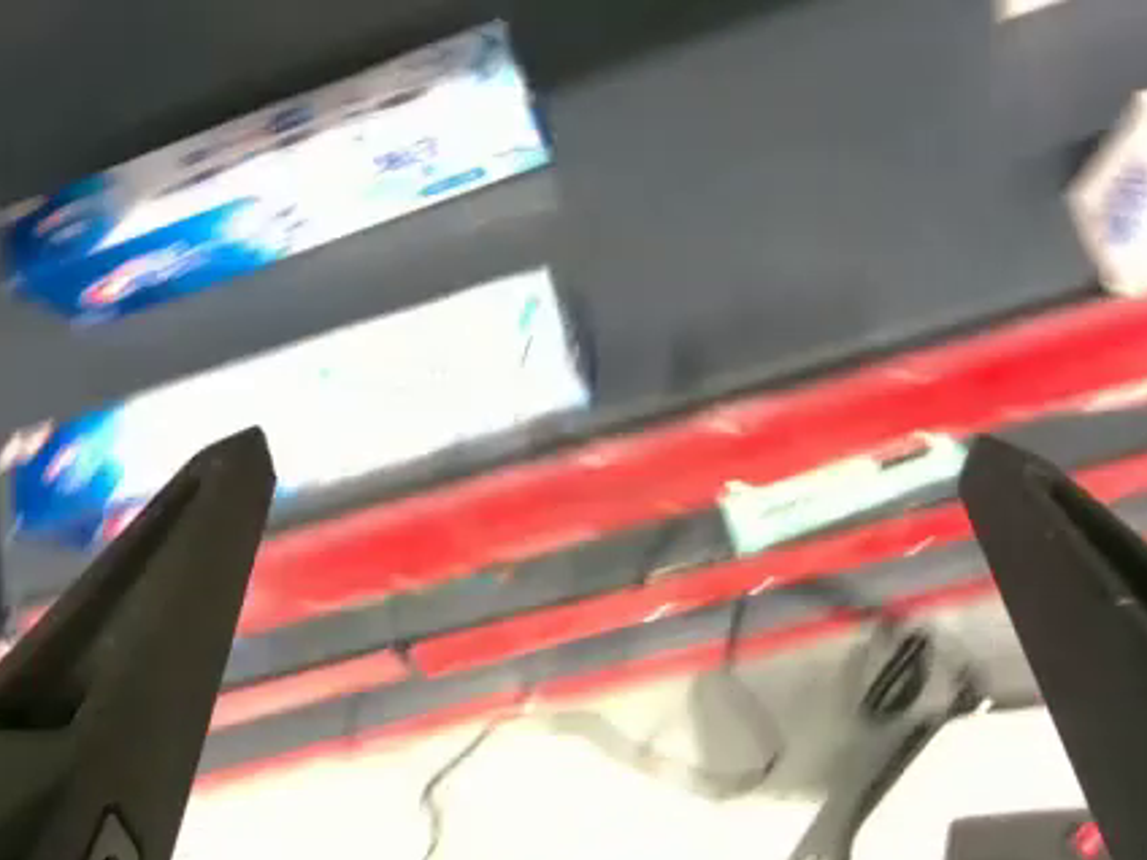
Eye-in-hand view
Q1. From end to end, how long is the box located at (404, 136) in millimetres? Roughly is fine. Just the number.
A1. 198

Q2. What's the range from the camera to the box located at (404, 136) in millimetres? Roughly is fine. Just the number.
A2. 304

